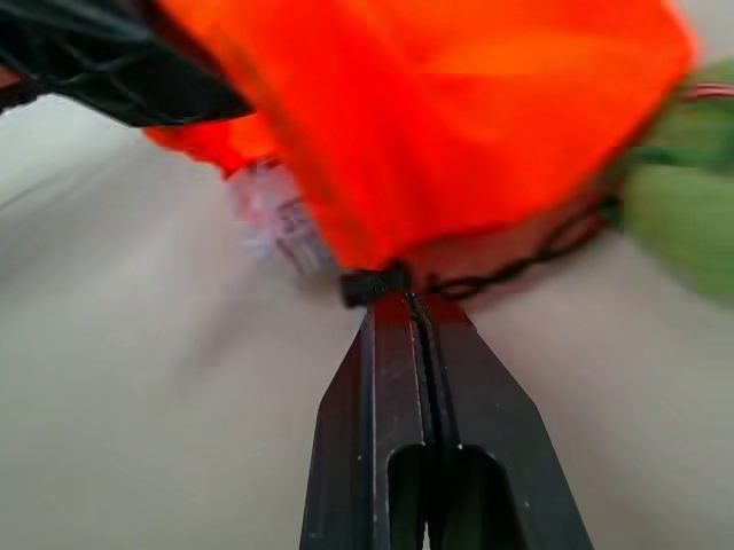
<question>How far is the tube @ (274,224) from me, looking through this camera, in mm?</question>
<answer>139 millimeters</answer>
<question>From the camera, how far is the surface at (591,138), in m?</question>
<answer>0.115 meters</answer>
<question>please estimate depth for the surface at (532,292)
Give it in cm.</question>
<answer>12.3 centimeters</answer>
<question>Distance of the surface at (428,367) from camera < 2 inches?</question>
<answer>no</answer>
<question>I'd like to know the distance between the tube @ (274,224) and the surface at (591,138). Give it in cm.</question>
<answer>9.1 centimeters</answer>
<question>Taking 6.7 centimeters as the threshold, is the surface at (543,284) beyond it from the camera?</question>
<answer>yes</answer>
